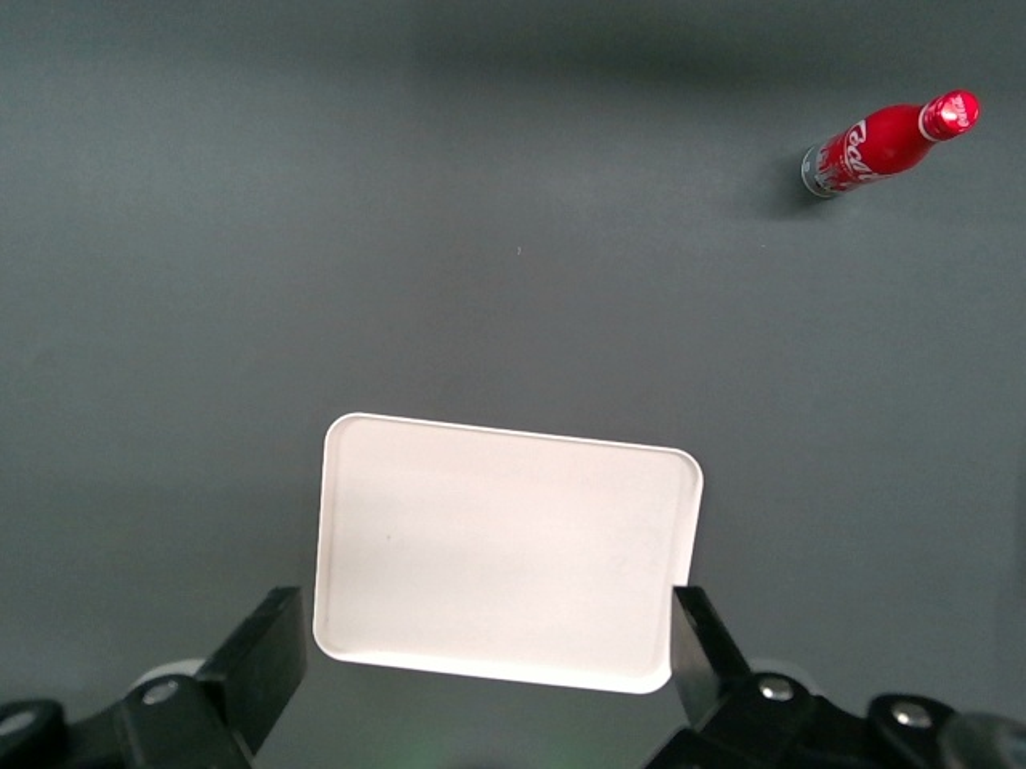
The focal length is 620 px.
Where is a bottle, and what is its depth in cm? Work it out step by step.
Position in the image: (895, 136)
Opposite edges: (876, 113), (905, 170)
Size in pixels = sqrt((905 - 876)^2 + (170 - 113)^2) = 64 px
True size ≈ 4.9 cm
Distance = focal length * true size / size in pixels = 620 * 4.9 / 64 = 47.5 cm
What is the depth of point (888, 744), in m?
0.08
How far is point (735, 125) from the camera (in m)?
0.57
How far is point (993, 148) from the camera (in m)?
0.57
